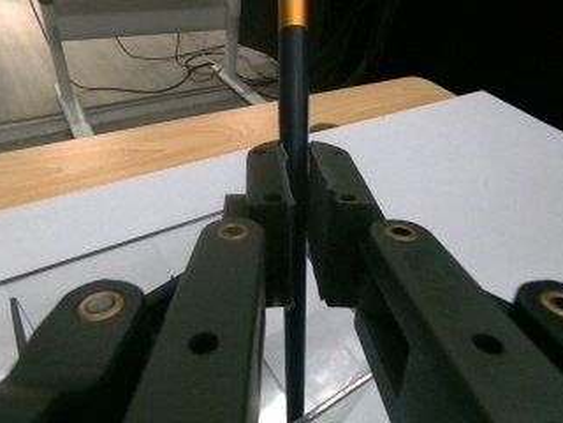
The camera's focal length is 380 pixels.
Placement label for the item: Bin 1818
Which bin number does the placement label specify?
Bin 1818
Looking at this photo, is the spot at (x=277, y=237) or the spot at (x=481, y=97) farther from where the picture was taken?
the spot at (x=481, y=97)
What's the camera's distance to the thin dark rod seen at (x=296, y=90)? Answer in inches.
4.1 inches
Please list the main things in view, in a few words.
Gripper, thin rod, table, white sheet, cables
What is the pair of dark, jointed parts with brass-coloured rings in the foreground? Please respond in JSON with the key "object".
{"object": "robotic gripper"}
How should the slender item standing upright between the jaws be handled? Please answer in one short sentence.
Hold it gently but securely so that it neither slips nor bends.
